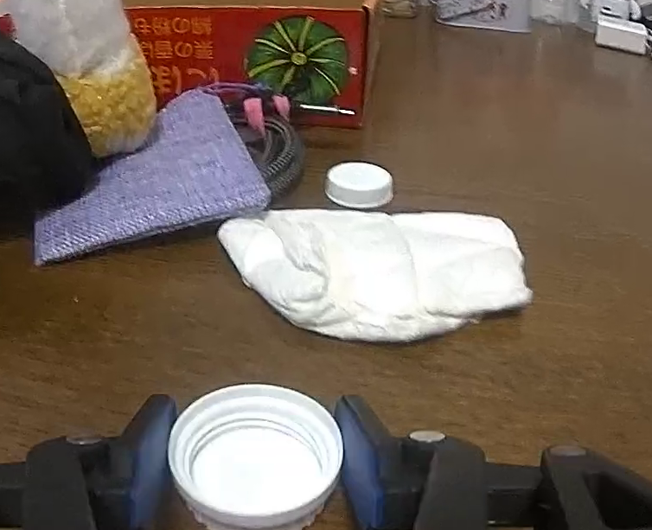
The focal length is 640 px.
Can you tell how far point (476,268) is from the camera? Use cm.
22.7 centimetres
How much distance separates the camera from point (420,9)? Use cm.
69.3 centimetres
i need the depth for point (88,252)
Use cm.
24.7 centimetres
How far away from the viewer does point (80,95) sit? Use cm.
25.2 centimetres
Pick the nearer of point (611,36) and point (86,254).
point (86,254)
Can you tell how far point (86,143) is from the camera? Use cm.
25.1 centimetres
